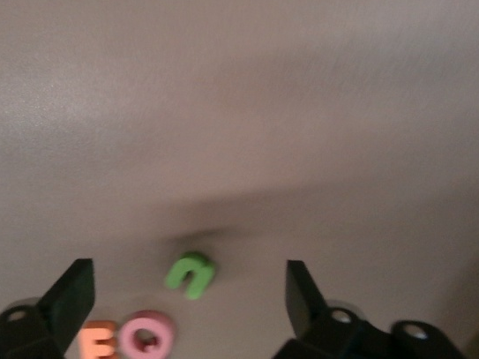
Suppose the orange letter at 98,342 doesn't move. Would the gripper need to move left to come in line with it? Write 1 for yes and 0 for no.
1
Judging by the picture, is the pink letter at 148,334 right of the gripper or left of it?
Left
Would a 11 centimetres advance of the gripper leave its fingertips short of the spot where they're even with the orange letter at 98,342? Write 1 for yes and 0 for no.
0
Which vertical image direction should the gripper follow to line up with the orange letter at 98,342?
Down
